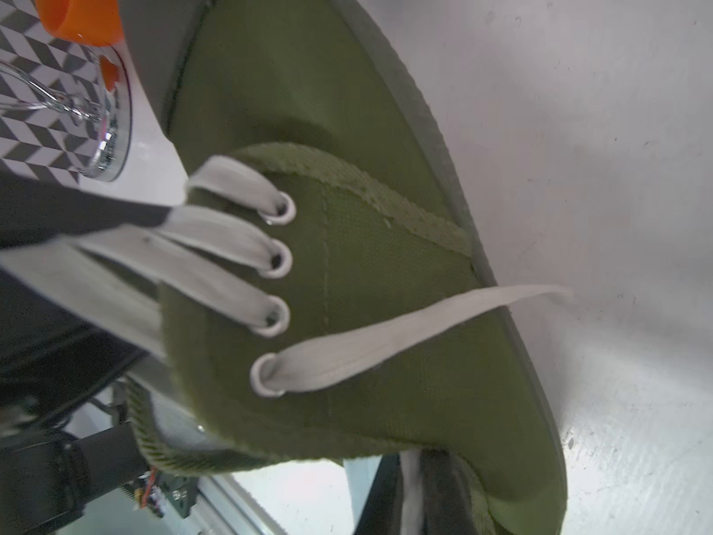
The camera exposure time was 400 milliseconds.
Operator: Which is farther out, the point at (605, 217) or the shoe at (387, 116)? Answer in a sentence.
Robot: For the point at (605, 217) versus the shoe at (387, 116), the deeper object is the point at (605, 217).
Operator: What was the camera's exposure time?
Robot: The exposure time was 400 milliseconds.
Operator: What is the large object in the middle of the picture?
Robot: A lace-up shoe
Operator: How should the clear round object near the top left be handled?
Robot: Gently, in case it breaks
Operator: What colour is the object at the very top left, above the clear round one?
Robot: Orange
